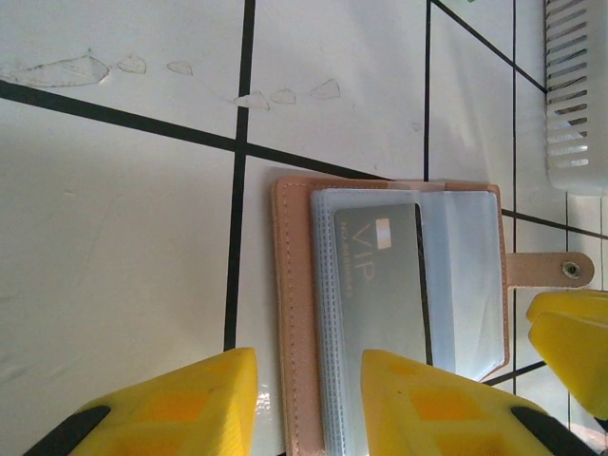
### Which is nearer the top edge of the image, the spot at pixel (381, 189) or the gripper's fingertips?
the spot at pixel (381, 189)

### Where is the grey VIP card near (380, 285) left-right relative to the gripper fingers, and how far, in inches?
right by 1.1in

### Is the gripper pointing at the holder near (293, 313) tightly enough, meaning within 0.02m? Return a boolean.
true

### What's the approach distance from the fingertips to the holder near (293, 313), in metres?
0.028m

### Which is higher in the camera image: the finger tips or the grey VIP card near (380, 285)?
the grey VIP card near (380, 285)

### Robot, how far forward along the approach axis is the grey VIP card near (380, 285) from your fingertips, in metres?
0.045m

